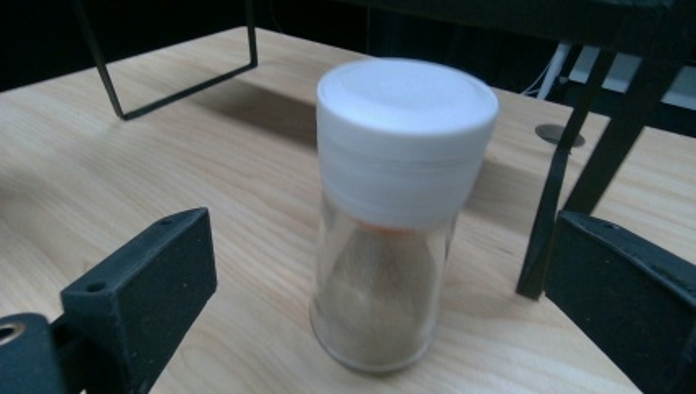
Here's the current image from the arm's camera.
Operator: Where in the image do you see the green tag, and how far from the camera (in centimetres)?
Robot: There isn't a green tag in this view.
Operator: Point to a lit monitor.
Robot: I can't spot any lit monitor.
